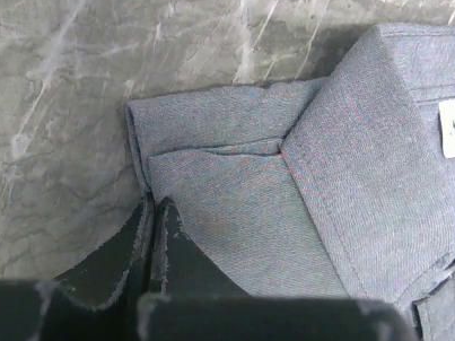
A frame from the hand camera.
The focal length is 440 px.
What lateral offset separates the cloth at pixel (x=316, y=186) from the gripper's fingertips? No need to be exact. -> 6 centimeters to the right.
